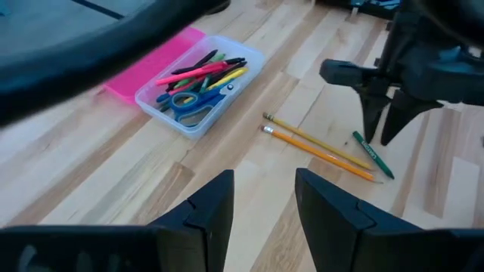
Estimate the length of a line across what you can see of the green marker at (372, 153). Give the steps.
True span ≈ 8.8 cm
Edge pixels: (353, 132), (393, 178)
Span in pixels = √((393 − 353)² + (178 − 132)²) = 61 px
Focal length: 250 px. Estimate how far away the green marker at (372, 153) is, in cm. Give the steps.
Distance from the camera = focal length × true span / span in pixels = 250 × 8.8 / 61 = 36.1 cm
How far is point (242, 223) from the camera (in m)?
0.316
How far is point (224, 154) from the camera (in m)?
0.375
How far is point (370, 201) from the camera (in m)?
0.329
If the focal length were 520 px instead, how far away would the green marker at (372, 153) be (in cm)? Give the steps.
Distance from the camera = focal length × true span / span in pixels = 520 × 8.8 / 61 = 75.0 cm
